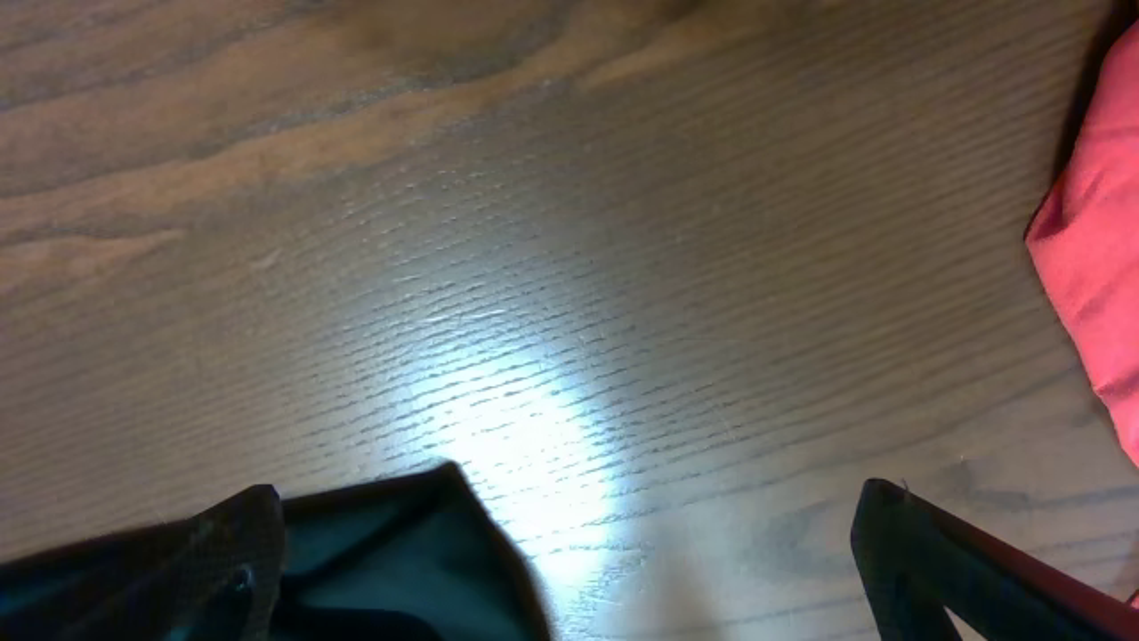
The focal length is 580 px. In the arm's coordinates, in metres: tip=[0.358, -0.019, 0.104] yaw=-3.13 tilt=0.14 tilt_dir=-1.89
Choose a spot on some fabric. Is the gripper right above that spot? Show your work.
Fabric: at (1081, 239)
Going straight down, the gripper lands at: (551, 320)
Gap right in the picture ≈ 0.181 m
Gap up in the picture ≈ 0.031 m
Picture right, in the arm's axes = (cos(yaw), sin(yaw)) = (cos(-3.13), sin(-3.13)) = (-1.000, -0.012)
Picture up, in the arm's axes = (-sin(yaw), cos(yaw)) = (0.012, -1.000)
Move = gap right · picture right + gap up · picture up = 0.181 · (-1.000, -0.012) + 0.031 · (0.012, -1.000) = (-0.181, -0.033) m
Target = tip + move = (0.358, -0.019) + (-0.181, -0.033) = (0.177, -0.052) m
Distance to move = √((-0.181)² + (-0.033)²) = 0.184 m
Lined up (within 0.02 m)? 0.184 ≥ 0.02, so no
